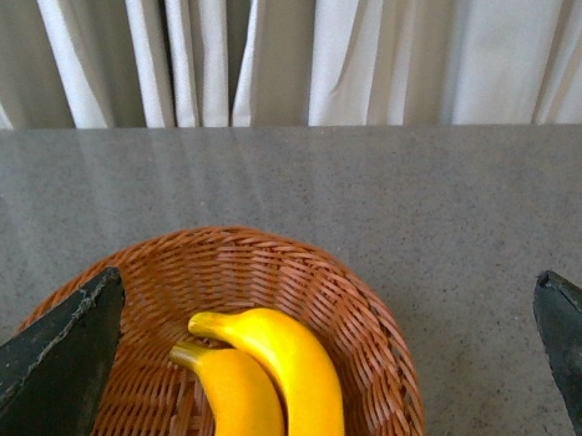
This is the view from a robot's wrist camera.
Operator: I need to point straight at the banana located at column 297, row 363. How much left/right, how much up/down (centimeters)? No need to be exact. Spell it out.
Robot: left: zero centimetres; down: eighteen centimetres
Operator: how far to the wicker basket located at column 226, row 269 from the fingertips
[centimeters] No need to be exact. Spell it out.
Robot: twenty-eight centimetres
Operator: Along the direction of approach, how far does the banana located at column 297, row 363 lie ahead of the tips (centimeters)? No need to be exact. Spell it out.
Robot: twelve centimetres
